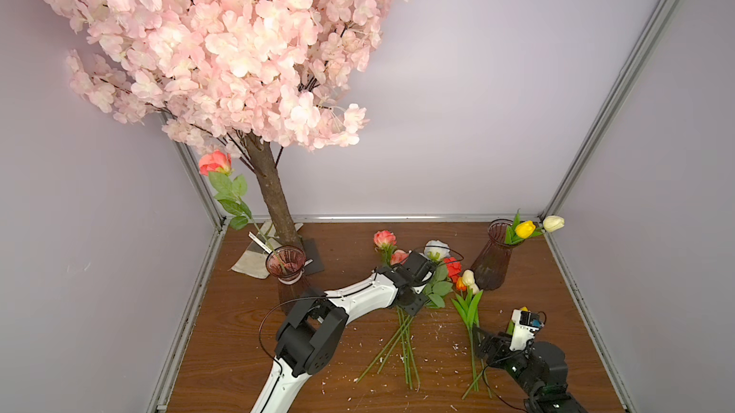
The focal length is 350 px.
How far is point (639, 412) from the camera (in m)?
0.858
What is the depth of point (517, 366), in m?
0.726
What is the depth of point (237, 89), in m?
0.512
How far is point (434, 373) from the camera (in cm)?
88.3
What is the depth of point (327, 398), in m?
0.850
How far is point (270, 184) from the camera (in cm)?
85.2
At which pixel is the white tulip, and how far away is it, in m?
(552, 223), 0.822 m
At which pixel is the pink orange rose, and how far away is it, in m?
(229, 190), 0.787 m
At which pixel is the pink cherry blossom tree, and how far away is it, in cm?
(256, 87), 52.5 cm
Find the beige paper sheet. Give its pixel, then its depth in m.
(249, 263), 1.128 m
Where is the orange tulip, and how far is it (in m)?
(460, 283), 1.017 m
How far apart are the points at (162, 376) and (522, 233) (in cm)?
99.9
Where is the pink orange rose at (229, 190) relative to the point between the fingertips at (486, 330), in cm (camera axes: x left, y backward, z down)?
60.9, 7.1, -33.6
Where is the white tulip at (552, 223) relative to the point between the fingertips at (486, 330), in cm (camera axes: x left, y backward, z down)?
-14.5, 3.6, -26.2
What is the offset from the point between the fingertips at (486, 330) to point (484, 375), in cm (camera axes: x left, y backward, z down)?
0.0, -1.3, 11.7
